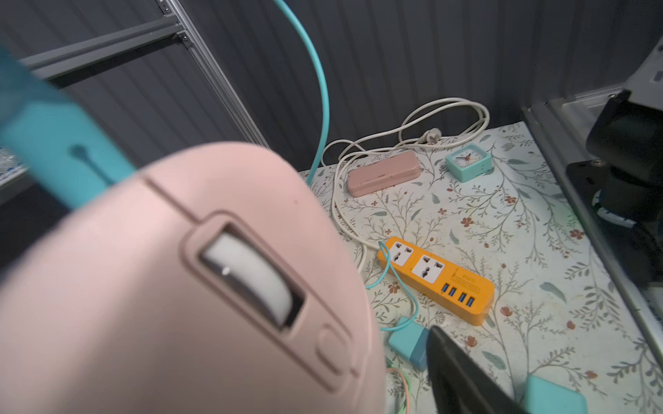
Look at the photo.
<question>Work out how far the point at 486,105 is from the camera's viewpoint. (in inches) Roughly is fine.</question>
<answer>21 inches</answer>
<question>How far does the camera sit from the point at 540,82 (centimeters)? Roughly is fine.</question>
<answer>49 centimeters</answer>
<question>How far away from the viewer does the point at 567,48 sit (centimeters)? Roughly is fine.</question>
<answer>44 centimeters</answer>
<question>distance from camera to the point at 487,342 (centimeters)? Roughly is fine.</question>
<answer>27 centimeters</answer>
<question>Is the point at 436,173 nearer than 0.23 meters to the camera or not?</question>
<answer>no</answer>
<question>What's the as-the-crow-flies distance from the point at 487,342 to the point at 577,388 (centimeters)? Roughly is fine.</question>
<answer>8 centimeters</answer>
